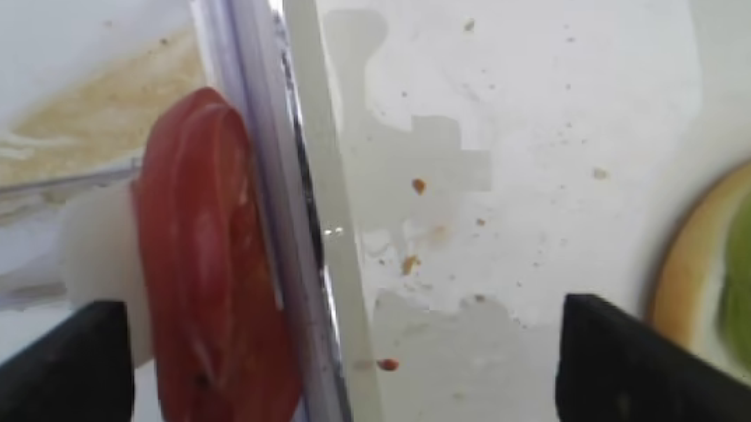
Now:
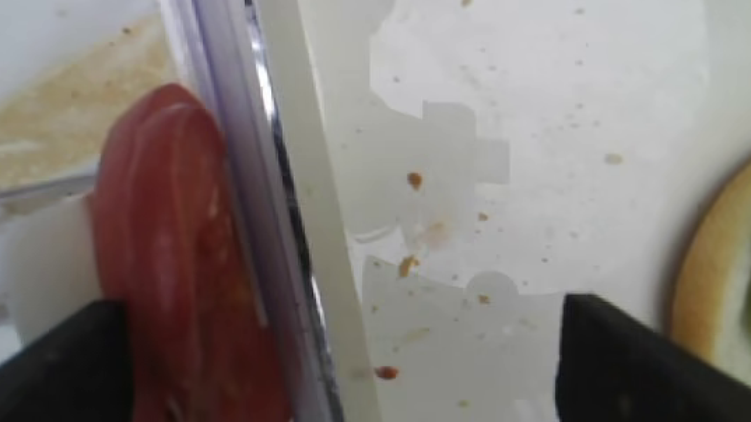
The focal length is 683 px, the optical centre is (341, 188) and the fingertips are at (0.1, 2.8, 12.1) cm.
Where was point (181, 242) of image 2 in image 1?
[219, 220]
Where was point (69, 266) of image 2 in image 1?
[114, 243]
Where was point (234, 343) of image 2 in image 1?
[256, 320]
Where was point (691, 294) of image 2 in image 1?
[670, 300]
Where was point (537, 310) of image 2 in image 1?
[529, 311]
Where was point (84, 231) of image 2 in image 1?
[128, 212]
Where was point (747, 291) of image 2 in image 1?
[720, 297]
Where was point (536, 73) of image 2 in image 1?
[530, 93]
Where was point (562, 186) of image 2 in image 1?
[553, 197]
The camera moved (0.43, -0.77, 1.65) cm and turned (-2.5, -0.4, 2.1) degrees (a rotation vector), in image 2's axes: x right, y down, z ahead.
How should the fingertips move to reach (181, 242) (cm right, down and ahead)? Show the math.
In image 1: (219, 220)
Lens distortion: small
With the camera's turn undone = (219, 220) rotated by (2.5, 0.4, -2.1) degrees = (225, 195)
Parallax in y = 195 - 242 = -47 px
Pixels from centre = 195 - 188 = 7 px
Depth = (focal length · move down - pixels from centre · move ahead) / parallax = (683 · (-0.77) - 7 · 1.65) / (-47) = (-525.91 - 11.55) / (-47) = -537.46 / (-47) = 11.4 cm
Right of the camera = (x - centre x) · depth / focal length = (181 - 341) · 11.4 / 683 = -2.7 cm
Down from the camera = (y - centre y) · depth / focal length = (242 - 188) · 11.4 / 683 = 0.9 cm
Offset = (right, down, depth) - fingertips = (-2.7, 0.9, 11.4) - (0.1, 2.8, 12.1) = (-2.8, -1.9, -0.7) cm
Between the fingers? no
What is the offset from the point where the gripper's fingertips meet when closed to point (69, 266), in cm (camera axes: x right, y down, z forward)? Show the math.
In image 1: (114, 243)
Lens distortion: small
With the camera's turn undone = (114, 243) rotated by (2.5, 0.4, -2.1) degrees = (122, 221)
Parallax in x = 122 - 69 = 53 px
Pixels from centre = 122 - 341 = -219 px
Depth = (focal length · move right - pixels from centre · move ahead) / parallax = (683 · 0.43 - (-219) · 1.65) / 53 = (293.69 - (-361.35)) / 53 = 655.04 / 53 = 12.4 cm
Right of the camera = (x - centre x) · depth / focal length = (69 - 341) · 12.4 / 683 = -4.9 cm
Down from the camera = (y - centre y) · depth / focal length = (266 - 188) · 12.4 / 683 = 1.4 cm
Offset = (right, down, depth) - fingertips = (-4.9, 1.4, 12.4) - (0.1, 2.8, 12.1) = (-5.0, -1.4, 0.3) cm
Between the fingers? maybe
